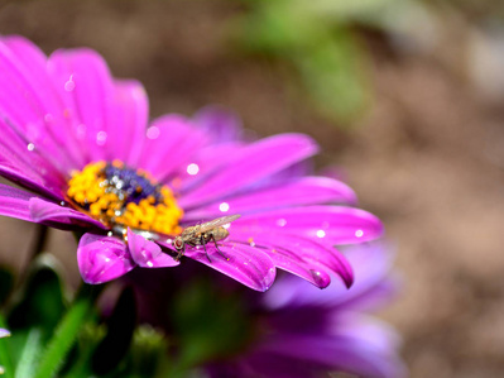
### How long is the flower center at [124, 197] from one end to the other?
1.4 centimeters.

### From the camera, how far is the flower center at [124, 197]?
13.6 centimeters.

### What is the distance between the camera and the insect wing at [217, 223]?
12.8 centimeters.

